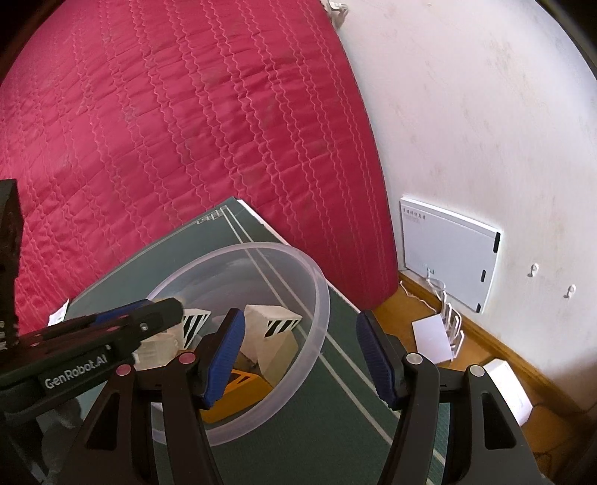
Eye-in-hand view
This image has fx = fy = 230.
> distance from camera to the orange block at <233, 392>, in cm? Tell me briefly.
Maybe 12.4cm.
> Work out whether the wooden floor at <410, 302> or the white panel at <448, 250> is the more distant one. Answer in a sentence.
It's the wooden floor.
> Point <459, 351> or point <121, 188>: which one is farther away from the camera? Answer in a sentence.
Point <459, 351>, it's more distant.
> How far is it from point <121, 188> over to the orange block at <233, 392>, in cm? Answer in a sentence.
They're about 59.5cm apart.
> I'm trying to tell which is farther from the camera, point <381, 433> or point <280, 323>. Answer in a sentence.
Point <280, 323> is further.
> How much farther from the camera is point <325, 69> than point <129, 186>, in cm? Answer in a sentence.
Point <325, 69> is 7.7cm farther back.
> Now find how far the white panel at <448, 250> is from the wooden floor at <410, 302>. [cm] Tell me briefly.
Around 39.7cm.
